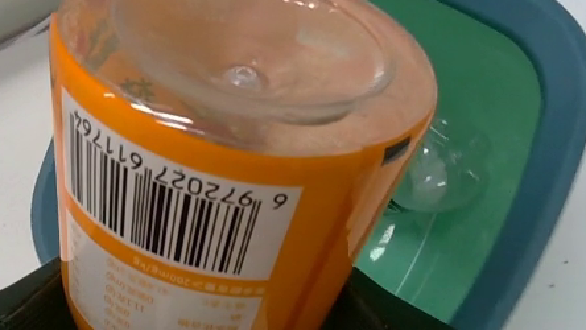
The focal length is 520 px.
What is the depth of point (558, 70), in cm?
19.8
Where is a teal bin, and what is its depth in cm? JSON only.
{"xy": [511, 57], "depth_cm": 21.6}
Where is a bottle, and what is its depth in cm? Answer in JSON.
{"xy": [223, 143], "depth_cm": 6.8}
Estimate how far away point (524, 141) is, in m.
0.214
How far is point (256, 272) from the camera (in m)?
0.084
